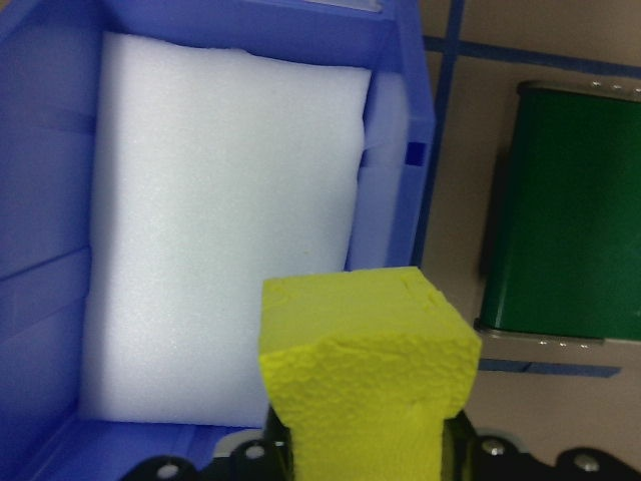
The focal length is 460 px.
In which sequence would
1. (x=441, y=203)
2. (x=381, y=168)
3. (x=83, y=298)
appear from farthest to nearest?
(x=441, y=203) → (x=83, y=298) → (x=381, y=168)

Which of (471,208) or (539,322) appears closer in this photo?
(539,322)

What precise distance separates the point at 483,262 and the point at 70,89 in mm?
301

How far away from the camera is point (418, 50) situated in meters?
0.235

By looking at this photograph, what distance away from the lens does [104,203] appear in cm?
30.4

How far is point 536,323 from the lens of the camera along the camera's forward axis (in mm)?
295

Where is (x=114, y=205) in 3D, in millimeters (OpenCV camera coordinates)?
(-138, -23, 305)

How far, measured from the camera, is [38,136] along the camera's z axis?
238 millimetres

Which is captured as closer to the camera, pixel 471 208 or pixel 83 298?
pixel 83 298

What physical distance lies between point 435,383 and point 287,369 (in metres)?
0.041

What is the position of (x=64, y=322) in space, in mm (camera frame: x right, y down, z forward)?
(-161, 51, 288)

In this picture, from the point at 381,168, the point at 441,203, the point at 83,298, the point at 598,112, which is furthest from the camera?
the point at 441,203

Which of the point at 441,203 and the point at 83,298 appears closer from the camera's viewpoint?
the point at 83,298

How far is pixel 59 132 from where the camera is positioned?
0.256 m

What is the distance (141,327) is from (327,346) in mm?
234

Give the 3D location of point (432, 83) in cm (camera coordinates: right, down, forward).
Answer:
(7.8, -11.3, 33.4)

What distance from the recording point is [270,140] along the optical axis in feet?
1.002

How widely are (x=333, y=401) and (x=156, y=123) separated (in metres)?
0.236

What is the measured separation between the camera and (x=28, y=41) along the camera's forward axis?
218mm

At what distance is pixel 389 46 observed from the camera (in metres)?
0.268

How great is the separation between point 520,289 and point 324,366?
20.8cm

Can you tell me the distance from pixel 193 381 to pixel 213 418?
0.031m

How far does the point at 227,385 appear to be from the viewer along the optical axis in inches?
12.94
